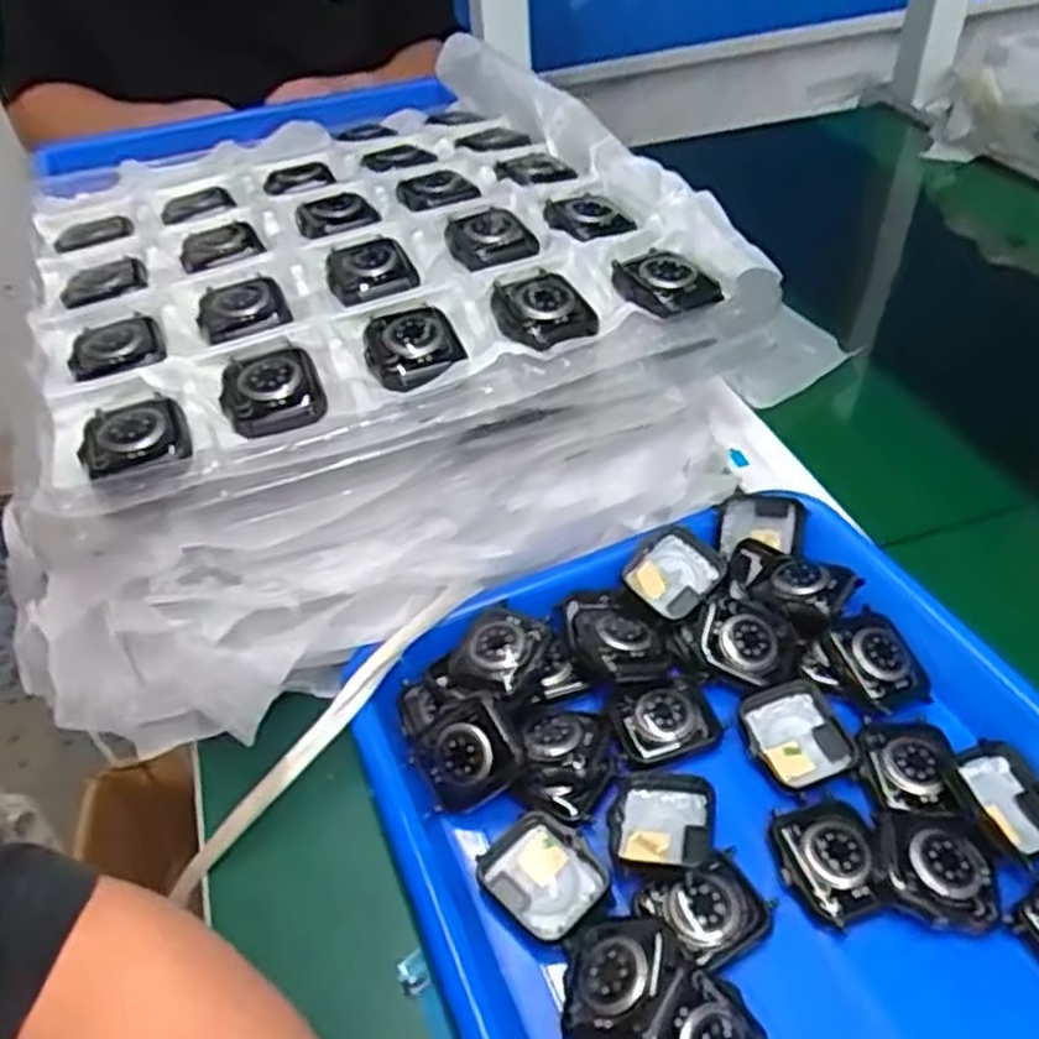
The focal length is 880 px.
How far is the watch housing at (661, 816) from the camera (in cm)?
33.9
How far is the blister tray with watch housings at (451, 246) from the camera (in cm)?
46.5
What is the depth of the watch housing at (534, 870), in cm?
33.0
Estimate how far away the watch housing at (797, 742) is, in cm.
36.2
